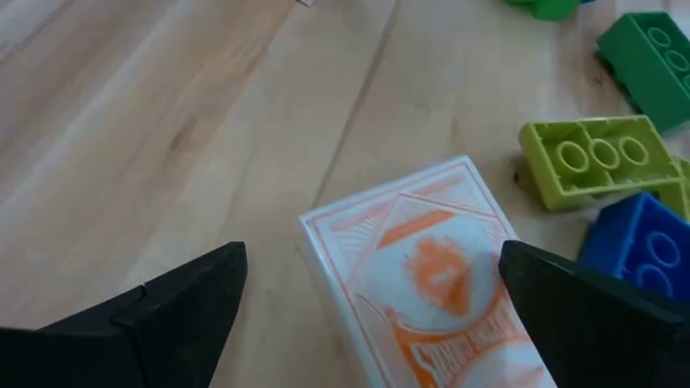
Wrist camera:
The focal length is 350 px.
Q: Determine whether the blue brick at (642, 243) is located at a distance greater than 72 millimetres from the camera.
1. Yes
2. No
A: 1
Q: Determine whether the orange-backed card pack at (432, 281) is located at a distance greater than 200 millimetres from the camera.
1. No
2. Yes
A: 1
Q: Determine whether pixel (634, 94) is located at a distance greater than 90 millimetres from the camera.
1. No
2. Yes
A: 2
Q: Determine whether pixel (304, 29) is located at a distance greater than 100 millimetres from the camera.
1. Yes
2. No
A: 1
